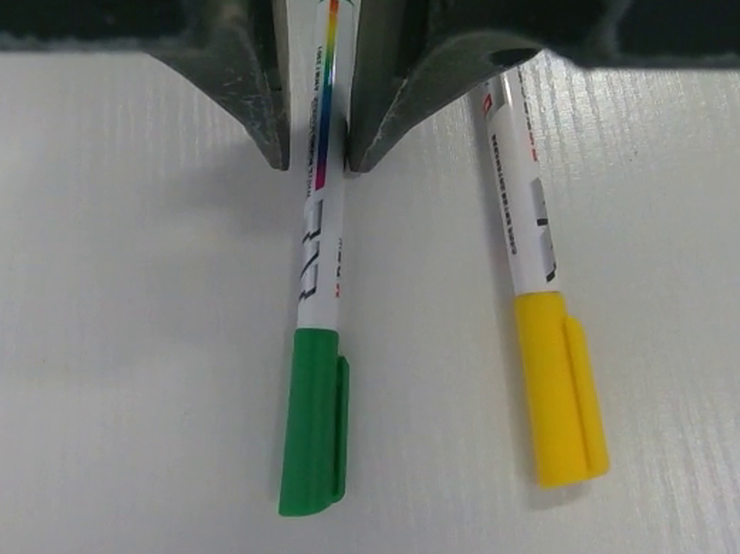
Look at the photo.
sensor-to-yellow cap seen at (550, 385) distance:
0.120 m
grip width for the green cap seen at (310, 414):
0.014 m
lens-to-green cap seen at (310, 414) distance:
0.129 m
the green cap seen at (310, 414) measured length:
0.041 m
